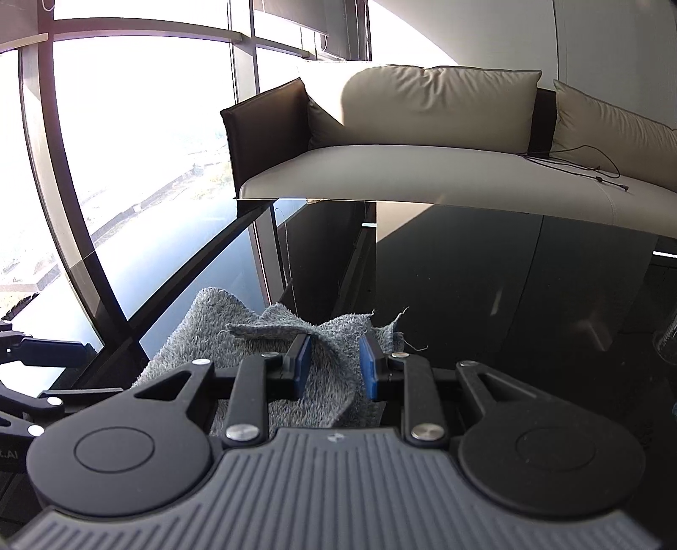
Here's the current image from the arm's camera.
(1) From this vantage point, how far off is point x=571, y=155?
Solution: Approximately 96.1cm.
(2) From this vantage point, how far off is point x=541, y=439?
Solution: Approximately 4.8cm.
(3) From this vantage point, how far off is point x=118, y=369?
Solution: Approximately 19.3cm.
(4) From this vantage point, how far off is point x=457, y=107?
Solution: Approximately 97.9cm.
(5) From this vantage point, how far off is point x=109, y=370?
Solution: Approximately 19.2cm.
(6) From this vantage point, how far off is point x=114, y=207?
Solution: Approximately 106.3cm.
